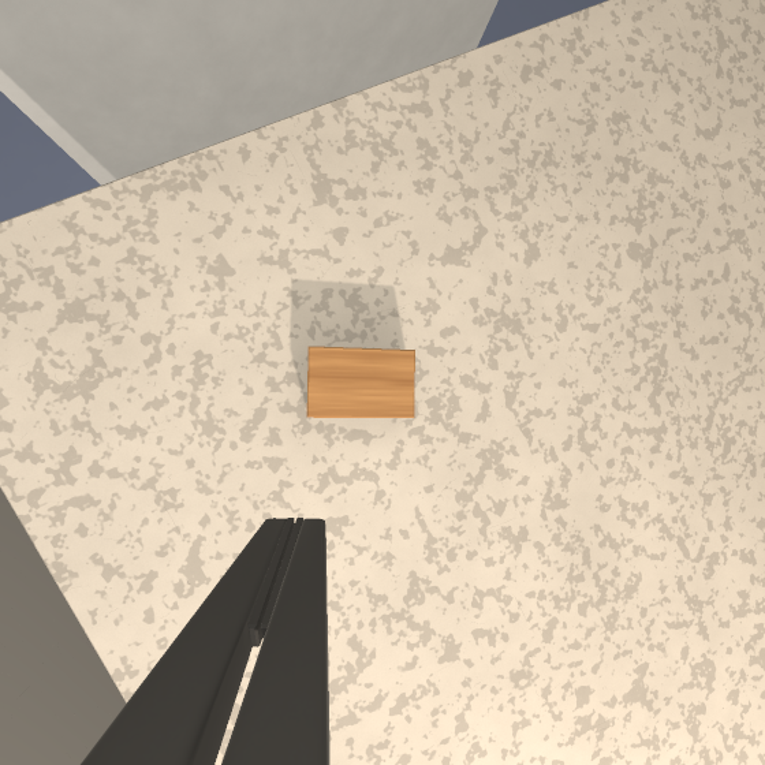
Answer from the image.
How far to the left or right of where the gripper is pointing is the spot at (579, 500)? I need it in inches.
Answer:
Close to 6 inches to the right.
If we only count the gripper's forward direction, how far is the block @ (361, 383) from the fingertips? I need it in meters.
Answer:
About 0.10 meters, forward only.
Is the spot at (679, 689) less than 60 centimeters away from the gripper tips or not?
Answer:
yes
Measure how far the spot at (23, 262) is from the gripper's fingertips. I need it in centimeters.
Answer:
About 21 centimeters.
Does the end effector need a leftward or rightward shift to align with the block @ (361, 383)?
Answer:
Going by the photo, right.
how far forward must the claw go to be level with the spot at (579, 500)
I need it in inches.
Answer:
Around 5 inches forward.
